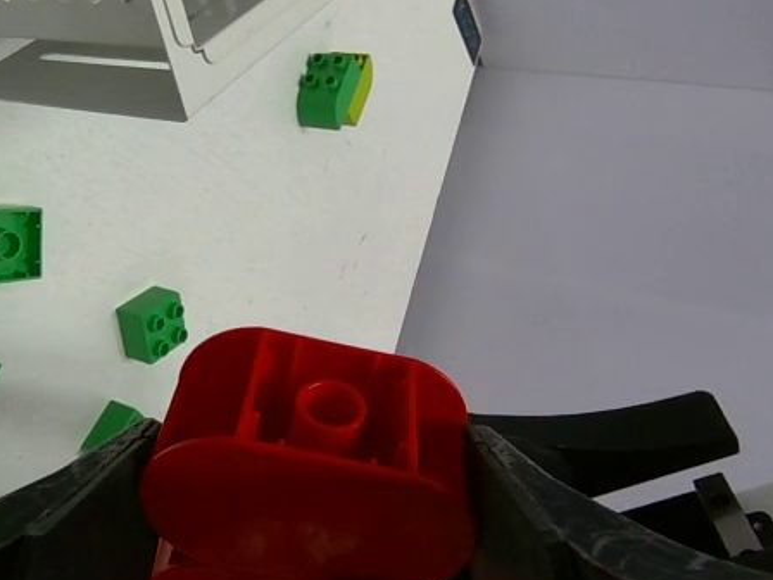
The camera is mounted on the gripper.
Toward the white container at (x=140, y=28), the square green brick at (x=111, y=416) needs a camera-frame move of 7.4 centimetres right, 12.1 centimetres up and 19.9 centimetres back.
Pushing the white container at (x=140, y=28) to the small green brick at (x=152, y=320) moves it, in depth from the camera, farther
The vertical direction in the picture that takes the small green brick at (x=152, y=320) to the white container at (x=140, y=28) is up.
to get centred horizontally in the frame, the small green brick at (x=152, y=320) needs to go right.
